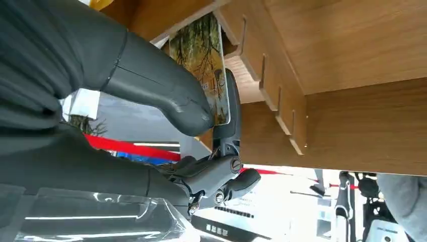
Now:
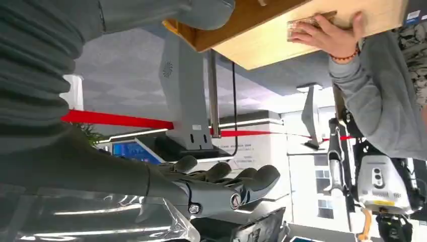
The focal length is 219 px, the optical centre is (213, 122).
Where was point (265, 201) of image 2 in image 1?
[261, 238]
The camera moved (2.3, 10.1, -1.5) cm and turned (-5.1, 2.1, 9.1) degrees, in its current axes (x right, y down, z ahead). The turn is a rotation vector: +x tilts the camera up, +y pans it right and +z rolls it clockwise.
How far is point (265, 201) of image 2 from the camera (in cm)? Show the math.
Match in image 1: (261, 238)
Lens distortion: small
Corrected for the turn = (261, 238) rotated by (5.1, -2.1, -9.1) degrees = (266, 205)
Disparity in y = 205 - 201 = 4 px, too small to triangulate
Depth by eye ≈ 504.5 cm
